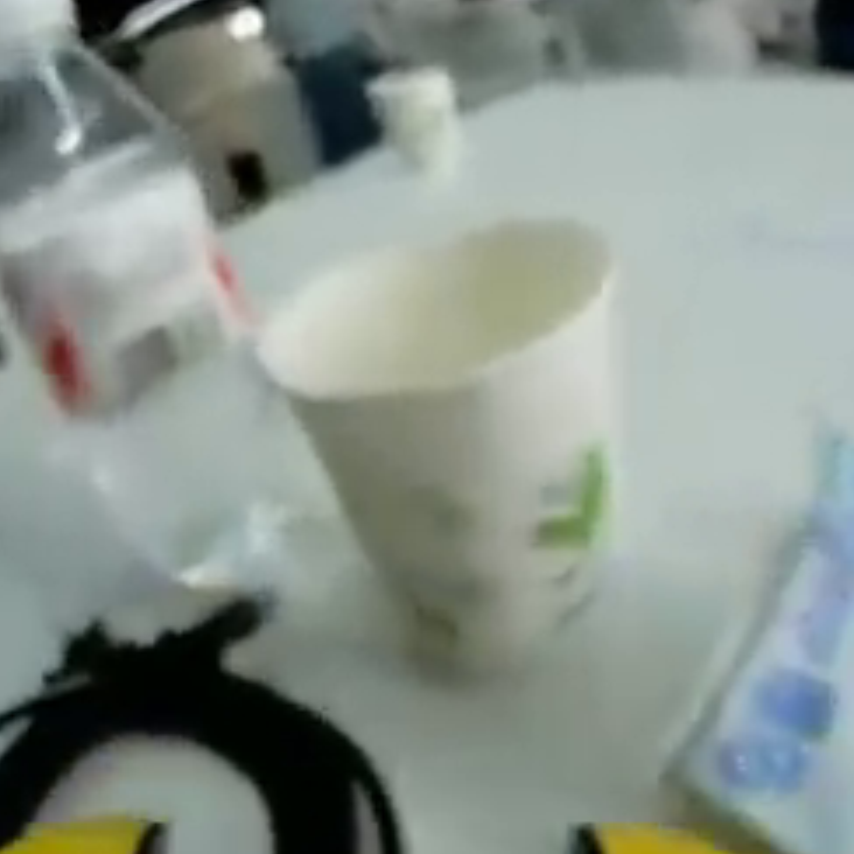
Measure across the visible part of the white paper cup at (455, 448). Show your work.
Actual size ≈ 5.3 cm
Opposite edges: (345, 507), (614, 364)
Size in the image = √((614 − 345)² + (507 − 364)²) = 305 px
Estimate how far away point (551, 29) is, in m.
2.208
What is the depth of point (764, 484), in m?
0.180
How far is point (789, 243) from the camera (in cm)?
29.8
